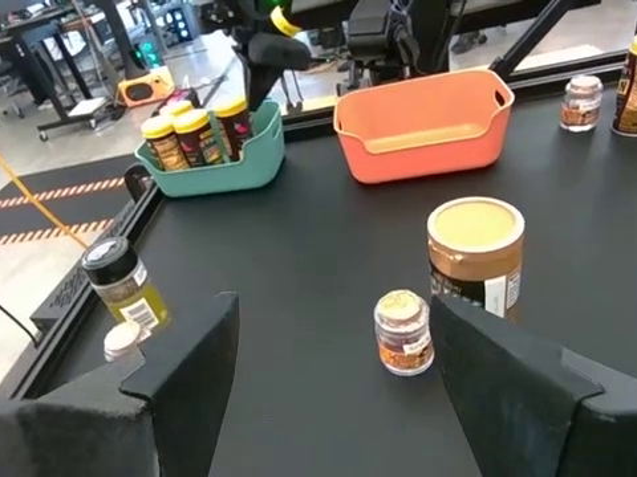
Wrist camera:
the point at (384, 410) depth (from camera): 31 cm
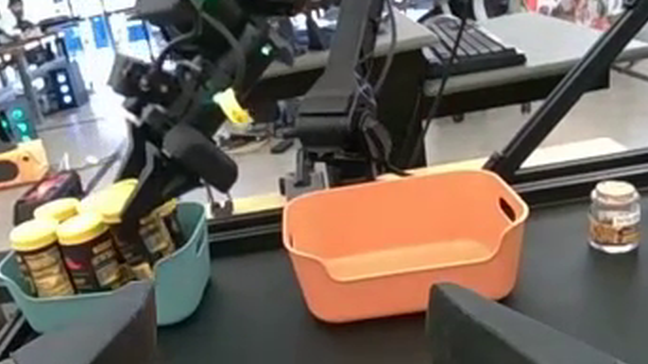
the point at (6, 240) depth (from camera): 314 cm
